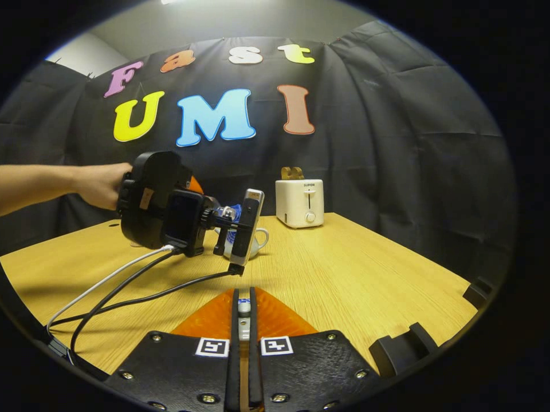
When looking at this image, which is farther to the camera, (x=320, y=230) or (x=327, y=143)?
(x=327, y=143)

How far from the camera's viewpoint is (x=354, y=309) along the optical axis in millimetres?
177

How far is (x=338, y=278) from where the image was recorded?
0.26 metres

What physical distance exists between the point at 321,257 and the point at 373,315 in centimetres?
18.9

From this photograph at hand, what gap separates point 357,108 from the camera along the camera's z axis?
71.3 cm

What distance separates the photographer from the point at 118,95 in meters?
0.54

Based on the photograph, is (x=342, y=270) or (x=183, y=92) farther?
(x=183, y=92)

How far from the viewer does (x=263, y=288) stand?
0.24 metres

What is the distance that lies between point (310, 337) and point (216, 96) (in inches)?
35.49

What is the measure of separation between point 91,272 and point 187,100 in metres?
0.82

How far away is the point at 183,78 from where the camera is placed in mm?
613

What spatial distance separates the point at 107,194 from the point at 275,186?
60.2 centimetres

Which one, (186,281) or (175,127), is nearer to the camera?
(186,281)

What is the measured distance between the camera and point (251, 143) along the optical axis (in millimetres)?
712

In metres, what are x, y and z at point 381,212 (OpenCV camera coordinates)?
(0.467, 0.025, 0.700)

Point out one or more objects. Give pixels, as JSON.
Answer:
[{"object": "lid", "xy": [245, 308]}]

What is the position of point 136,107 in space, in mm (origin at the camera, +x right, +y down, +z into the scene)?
(-642, -568, 582)

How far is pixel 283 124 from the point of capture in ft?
2.39
